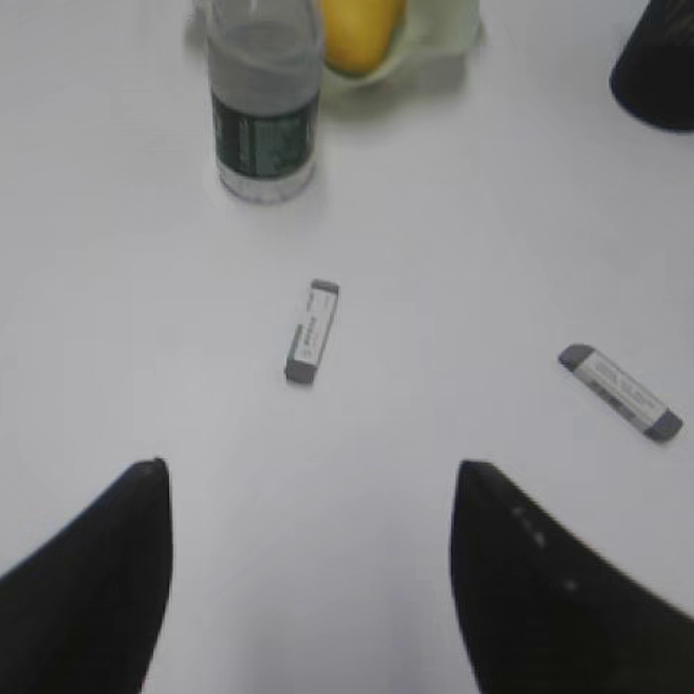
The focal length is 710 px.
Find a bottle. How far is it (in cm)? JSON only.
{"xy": [263, 42], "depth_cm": 33.7}
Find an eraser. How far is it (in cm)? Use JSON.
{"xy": [618, 389], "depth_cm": 36.3}
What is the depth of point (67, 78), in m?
0.479
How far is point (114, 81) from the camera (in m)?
0.479
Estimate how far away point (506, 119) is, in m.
0.472
